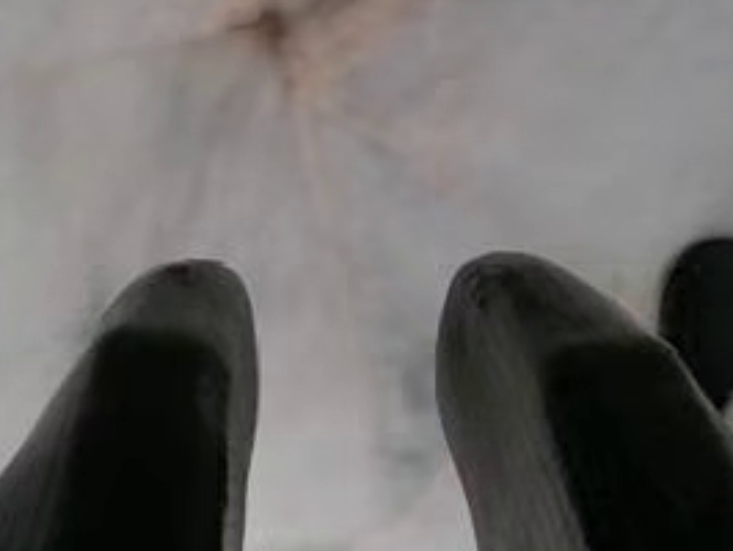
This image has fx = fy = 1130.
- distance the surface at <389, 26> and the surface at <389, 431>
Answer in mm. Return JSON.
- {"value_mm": 246}
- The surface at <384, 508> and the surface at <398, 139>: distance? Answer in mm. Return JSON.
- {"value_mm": 223}
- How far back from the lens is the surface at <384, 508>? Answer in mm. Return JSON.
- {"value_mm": 686}
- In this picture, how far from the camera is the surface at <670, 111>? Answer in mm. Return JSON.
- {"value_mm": 656}
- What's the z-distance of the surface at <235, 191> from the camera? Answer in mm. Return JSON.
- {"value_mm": 695}
